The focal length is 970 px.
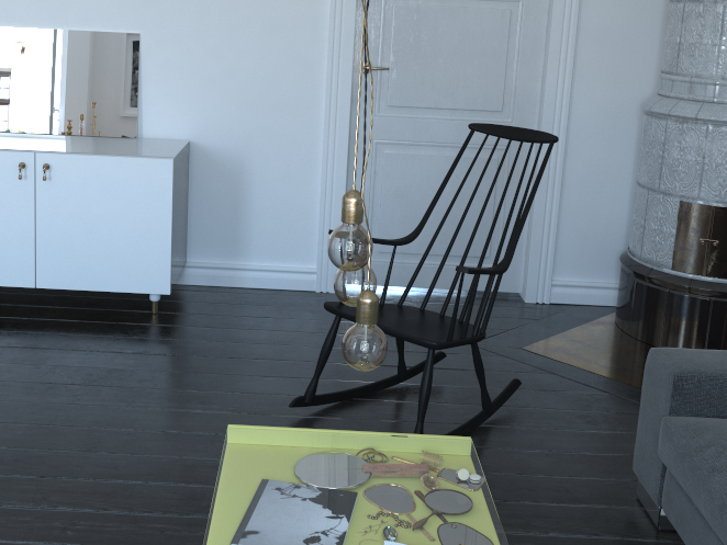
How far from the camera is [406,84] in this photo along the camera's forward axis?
4.67 m

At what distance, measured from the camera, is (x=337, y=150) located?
4.66 metres

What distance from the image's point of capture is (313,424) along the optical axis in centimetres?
339

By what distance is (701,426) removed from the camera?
106 inches

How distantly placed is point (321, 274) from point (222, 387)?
131 cm

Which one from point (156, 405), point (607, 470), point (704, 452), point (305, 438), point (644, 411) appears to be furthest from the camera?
point (305, 438)

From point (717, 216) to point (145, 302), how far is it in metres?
2.57

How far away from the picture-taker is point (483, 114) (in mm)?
4737

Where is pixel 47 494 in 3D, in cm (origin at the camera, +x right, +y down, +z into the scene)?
(-91, 64, 281)

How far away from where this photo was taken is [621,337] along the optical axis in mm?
4505

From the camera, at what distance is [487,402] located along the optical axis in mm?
3497

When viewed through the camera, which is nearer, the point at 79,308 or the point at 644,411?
the point at 644,411

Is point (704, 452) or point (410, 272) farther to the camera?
point (410, 272)

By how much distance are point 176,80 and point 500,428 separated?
2279 millimetres

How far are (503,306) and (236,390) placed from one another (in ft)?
5.59

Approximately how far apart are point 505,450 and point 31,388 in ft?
5.56

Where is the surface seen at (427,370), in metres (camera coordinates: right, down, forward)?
(0.20, 0.31, 3.16)

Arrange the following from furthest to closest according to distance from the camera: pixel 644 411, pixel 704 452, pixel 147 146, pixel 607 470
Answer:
1. pixel 147 146
2. pixel 607 470
3. pixel 644 411
4. pixel 704 452

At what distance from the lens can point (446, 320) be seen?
3507 millimetres

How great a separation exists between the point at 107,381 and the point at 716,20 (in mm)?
2857

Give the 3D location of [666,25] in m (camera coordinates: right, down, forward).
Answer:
(1.43, -1.17, 4.60)

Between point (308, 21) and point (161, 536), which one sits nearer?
point (161, 536)

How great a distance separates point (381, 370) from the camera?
12.9ft
